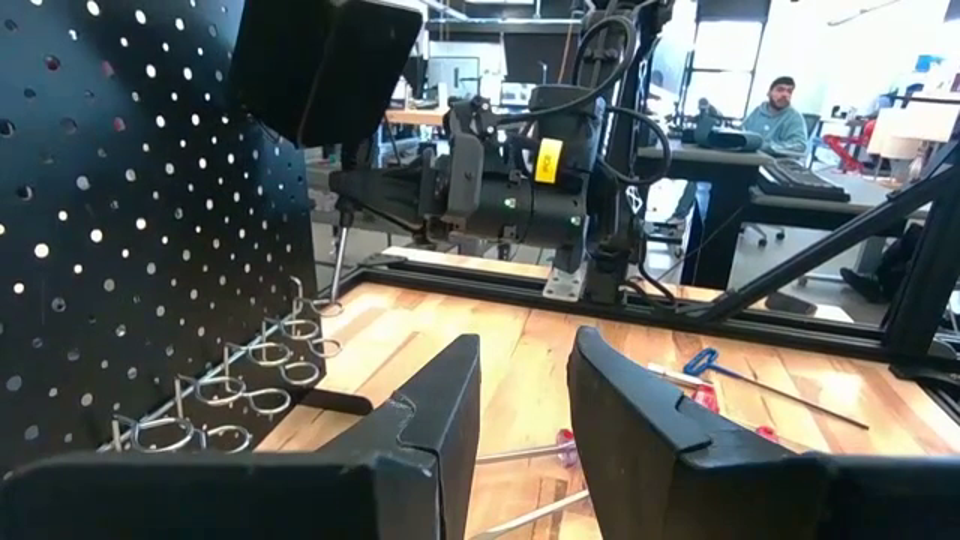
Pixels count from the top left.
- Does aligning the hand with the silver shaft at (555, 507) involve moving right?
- yep
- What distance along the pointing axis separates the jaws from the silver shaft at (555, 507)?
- around 0.181 m
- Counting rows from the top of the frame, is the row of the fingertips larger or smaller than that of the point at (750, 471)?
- smaller
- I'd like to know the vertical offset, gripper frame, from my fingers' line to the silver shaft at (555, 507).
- down 0.228 m
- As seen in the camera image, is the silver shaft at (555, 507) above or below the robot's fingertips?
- below
